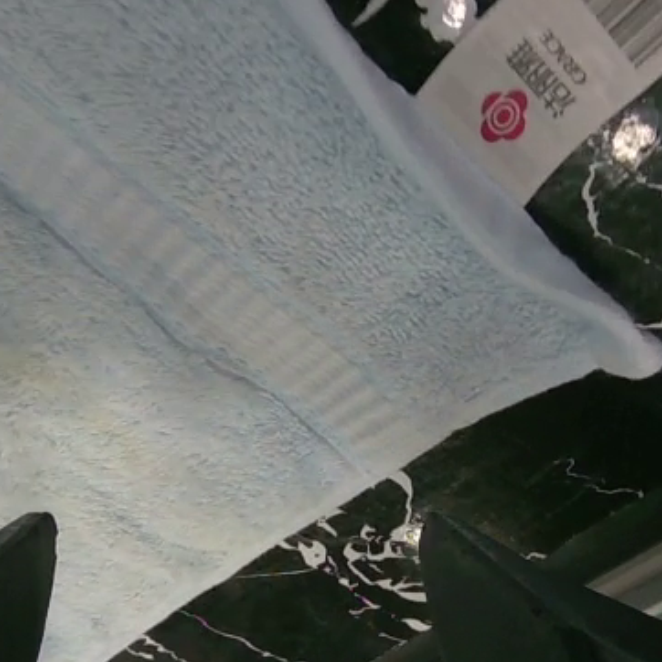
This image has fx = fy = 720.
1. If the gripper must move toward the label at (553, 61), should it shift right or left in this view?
Right
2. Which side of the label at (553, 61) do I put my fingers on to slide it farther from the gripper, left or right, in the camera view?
Left
